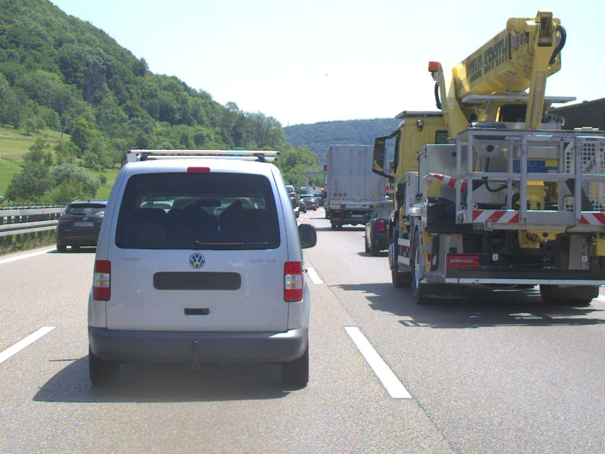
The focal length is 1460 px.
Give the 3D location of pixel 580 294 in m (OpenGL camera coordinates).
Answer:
(3.78, -0.91, -19.95)

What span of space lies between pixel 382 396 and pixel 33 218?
3518 cm

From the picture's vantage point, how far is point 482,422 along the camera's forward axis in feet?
32.6

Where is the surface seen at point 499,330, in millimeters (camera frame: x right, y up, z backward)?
(2239, -1170, -16742)

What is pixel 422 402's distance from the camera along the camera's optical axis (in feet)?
36.1

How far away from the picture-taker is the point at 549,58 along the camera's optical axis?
17.9 meters

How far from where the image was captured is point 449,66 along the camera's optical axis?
24458 mm

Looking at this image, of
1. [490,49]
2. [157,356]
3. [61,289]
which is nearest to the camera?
[157,356]

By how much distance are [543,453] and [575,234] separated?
363 inches

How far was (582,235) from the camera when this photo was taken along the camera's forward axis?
62.8 feet

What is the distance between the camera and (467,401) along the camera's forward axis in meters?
10.9

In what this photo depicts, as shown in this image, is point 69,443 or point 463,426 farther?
point 463,426

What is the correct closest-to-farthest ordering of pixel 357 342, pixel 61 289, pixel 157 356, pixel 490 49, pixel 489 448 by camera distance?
pixel 489 448 → pixel 157 356 → pixel 357 342 → pixel 490 49 → pixel 61 289

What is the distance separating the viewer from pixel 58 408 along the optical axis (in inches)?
411

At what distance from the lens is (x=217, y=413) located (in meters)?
10.4

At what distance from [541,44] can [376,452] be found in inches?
406

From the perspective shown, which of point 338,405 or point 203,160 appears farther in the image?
point 203,160

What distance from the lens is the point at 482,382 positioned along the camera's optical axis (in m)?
12.0

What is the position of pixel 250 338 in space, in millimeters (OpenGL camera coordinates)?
(-380, -812, -10702)

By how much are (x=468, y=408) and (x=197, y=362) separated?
197 cm

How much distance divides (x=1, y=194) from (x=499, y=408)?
115 feet

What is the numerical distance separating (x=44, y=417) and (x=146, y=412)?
0.71 meters

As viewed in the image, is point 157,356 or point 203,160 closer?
point 157,356
